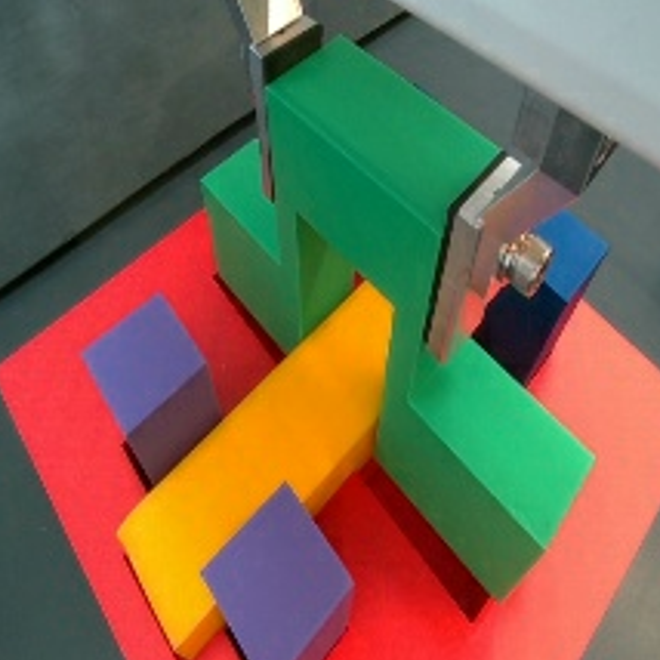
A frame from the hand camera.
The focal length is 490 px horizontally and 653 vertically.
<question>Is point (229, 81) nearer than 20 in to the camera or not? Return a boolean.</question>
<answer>true</answer>
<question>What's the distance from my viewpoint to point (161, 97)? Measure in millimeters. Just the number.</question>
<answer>335</answer>
